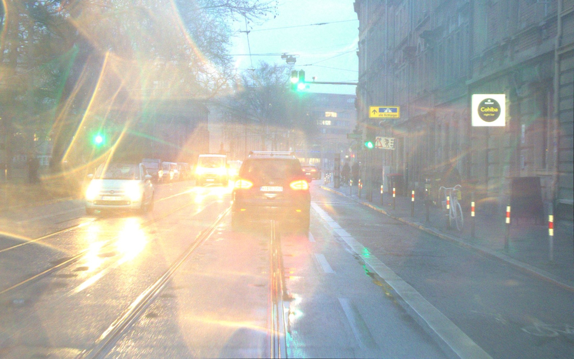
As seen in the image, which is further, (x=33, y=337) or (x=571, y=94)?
(x=571, y=94)

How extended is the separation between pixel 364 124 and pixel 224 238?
2334 centimetres

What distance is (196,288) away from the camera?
12.6 metres

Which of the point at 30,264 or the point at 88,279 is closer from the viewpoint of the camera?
the point at 88,279

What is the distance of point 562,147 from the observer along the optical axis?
84.0 feet

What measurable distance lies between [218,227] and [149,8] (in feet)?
66.2

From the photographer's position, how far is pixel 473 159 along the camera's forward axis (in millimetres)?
36174

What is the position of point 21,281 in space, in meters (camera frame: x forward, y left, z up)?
(12.67, 3.26, -1.30)

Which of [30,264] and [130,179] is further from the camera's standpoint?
[130,179]

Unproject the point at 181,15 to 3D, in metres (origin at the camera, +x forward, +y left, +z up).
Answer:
(40.78, 4.11, 6.33)

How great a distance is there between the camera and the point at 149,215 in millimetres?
28900

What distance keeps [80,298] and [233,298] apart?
1.68 meters

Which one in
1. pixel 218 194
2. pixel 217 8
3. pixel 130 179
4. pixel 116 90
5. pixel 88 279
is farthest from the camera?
pixel 116 90

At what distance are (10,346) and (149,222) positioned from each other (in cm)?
2067

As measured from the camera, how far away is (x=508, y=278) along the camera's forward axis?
14.6 m

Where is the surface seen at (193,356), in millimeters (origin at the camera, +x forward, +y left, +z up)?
(7938, 706, -1387)

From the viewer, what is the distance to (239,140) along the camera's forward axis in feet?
74.8

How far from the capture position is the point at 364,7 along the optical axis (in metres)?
44.7

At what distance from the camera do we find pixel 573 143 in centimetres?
2375

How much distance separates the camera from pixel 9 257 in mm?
15548

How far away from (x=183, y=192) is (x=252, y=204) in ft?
21.3

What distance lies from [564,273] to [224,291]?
5588mm

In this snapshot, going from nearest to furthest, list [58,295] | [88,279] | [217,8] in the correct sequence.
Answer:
[58,295]
[88,279]
[217,8]
